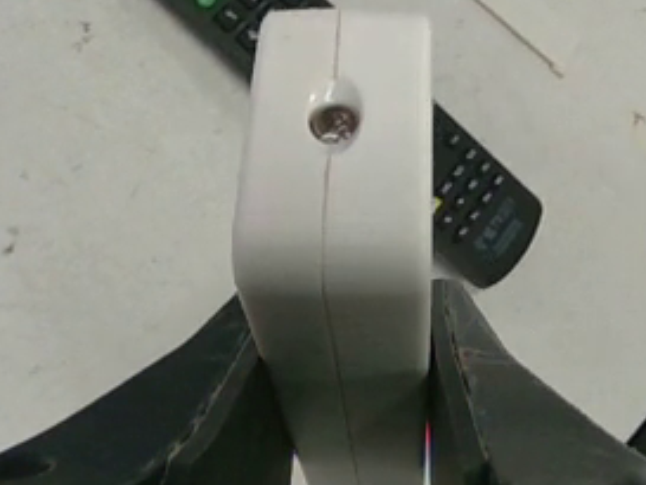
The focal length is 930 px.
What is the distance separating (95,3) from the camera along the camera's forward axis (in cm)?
34.2

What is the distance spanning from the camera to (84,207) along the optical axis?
0.328 meters

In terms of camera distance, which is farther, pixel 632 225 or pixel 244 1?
pixel 632 225

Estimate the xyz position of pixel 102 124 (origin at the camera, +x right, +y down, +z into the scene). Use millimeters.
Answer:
(-78, -42, 336)

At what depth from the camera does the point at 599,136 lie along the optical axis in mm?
432

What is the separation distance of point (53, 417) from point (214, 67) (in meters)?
0.139

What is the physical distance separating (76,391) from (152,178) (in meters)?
0.078

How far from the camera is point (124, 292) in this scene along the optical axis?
329mm

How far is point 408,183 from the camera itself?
0.091 m

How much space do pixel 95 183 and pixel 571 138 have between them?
0.712 feet

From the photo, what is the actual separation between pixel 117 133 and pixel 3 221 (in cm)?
5.0

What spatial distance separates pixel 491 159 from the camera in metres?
0.373

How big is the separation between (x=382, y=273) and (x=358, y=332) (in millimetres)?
11

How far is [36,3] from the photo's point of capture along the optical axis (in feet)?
1.095

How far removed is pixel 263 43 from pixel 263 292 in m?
0.027

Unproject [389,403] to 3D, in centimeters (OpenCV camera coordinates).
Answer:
(0.8, 2.0, 11.6)

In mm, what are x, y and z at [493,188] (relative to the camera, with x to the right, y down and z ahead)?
(69, -22, 370)

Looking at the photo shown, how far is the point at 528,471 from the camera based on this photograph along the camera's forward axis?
0.245 ft

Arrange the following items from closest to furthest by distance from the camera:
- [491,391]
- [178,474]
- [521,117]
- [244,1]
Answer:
[178,474], [491,391], [244,1], [521,117]

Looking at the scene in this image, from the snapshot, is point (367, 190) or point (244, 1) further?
point (244, 1)

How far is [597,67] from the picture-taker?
43.9cm

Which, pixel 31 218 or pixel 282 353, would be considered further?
pixel 31 218

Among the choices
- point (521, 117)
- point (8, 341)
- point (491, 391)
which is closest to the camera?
point (491, 391)
